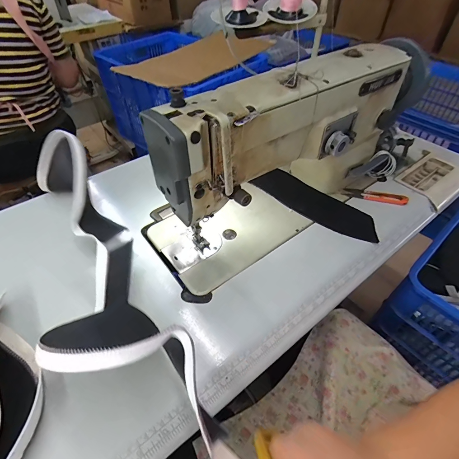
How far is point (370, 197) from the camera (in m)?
0.562
